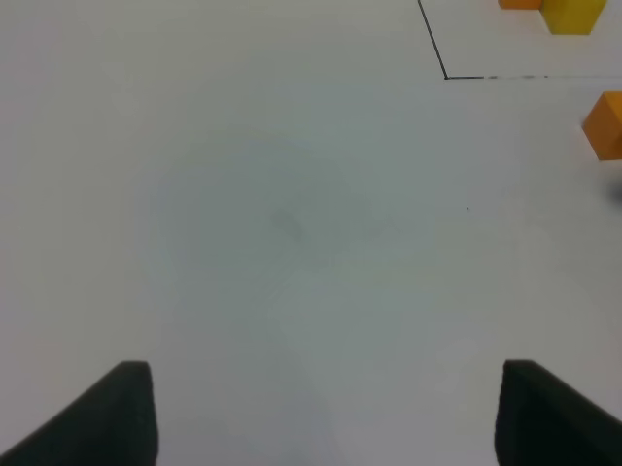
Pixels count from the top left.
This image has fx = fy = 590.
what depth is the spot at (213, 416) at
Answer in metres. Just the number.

0.112

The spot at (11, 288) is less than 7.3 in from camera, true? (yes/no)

no

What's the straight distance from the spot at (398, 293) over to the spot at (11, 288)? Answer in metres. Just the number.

0.242

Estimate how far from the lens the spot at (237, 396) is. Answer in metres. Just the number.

0.338

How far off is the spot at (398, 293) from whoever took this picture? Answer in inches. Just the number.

15.2

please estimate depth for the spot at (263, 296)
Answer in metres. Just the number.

0.377

